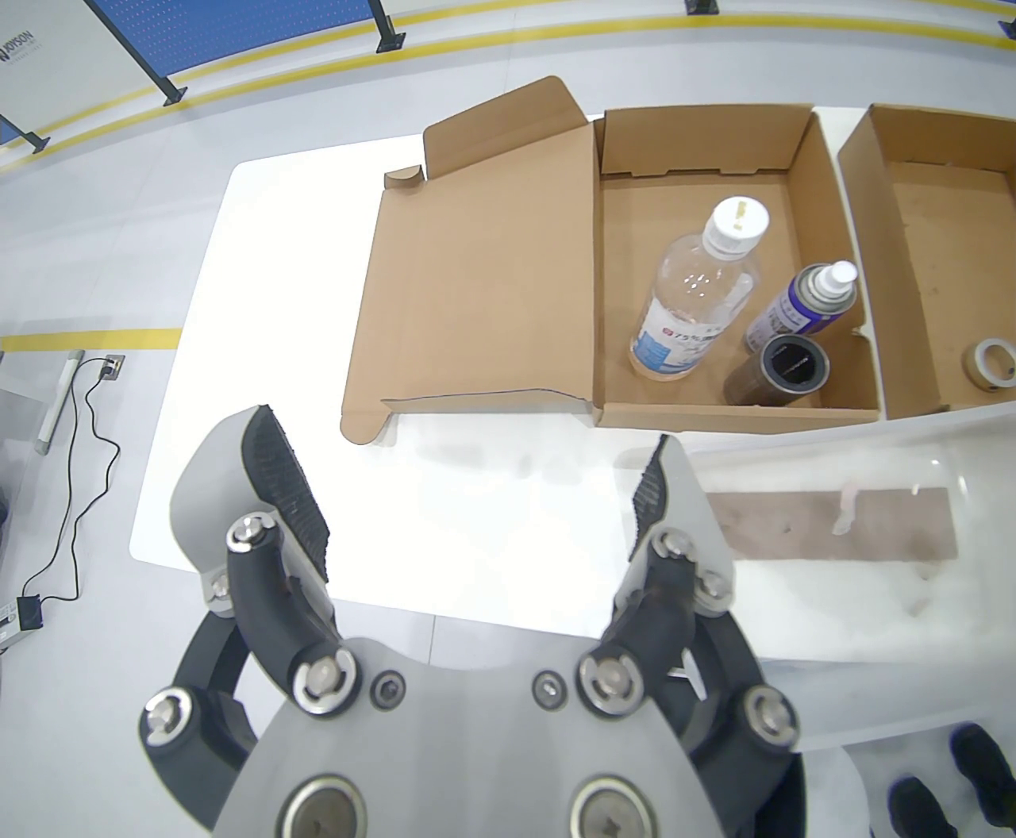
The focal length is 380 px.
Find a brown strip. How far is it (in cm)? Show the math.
Position in the image: (825, 524)
Opposite edges: (831, 559), (832, 491)
Apparent span = sqrt((832 - 831)^2 + (559 - 491)^2) = 68 px
True span: about 5.9 cm
Depth = focal length * true span / apparent span = 380 * 5.9 / 68 = 33.0 cm
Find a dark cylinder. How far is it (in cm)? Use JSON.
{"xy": [782, 368], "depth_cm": 29.8}
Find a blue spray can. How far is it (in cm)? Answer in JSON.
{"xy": [802, 305], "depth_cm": 27.7}
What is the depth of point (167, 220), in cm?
176.5
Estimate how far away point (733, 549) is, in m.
0.325
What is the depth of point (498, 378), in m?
0.357
